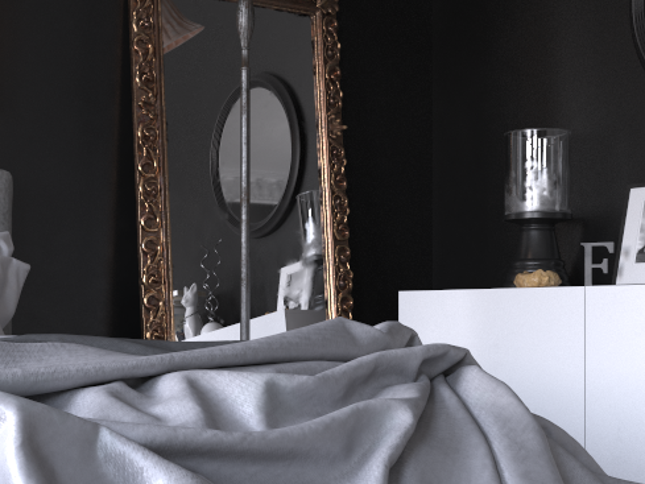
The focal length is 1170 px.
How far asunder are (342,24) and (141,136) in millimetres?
1193

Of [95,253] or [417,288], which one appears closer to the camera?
[95,253]

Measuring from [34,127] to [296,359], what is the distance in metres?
2.54

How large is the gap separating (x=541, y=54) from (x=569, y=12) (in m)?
0.21

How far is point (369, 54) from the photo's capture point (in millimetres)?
5221

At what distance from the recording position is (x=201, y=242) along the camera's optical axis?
451 centimetres

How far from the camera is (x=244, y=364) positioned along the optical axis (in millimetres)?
1924

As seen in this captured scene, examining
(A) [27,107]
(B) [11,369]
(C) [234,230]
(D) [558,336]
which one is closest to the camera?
(B) [11,369]

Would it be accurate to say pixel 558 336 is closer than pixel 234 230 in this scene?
Yes

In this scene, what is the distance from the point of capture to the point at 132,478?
1447 millimetres

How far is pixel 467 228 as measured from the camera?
5211 millimetres

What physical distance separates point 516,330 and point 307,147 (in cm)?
131

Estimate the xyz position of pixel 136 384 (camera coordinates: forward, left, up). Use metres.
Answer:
(1.83, 0.29, -0.22)

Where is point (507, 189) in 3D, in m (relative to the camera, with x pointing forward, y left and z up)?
(4.62, -0.72, 0.20)

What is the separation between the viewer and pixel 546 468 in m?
1.77

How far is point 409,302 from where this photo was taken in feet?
14.8

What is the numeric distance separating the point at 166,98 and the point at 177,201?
0.40 m

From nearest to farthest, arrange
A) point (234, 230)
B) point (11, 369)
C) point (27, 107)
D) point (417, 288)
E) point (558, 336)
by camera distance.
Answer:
1. point (11, 369)
2. point (558, 336)
3. point (27, 107)
4. point (234, 230)
5. point (417, 288)

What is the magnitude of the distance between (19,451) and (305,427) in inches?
16.5

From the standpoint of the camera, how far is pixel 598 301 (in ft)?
12.4

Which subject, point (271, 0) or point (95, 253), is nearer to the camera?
point (95, 253)

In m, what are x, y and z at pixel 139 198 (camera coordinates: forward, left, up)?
(4.37, 0.69, 0.16)

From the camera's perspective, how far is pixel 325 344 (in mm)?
2072
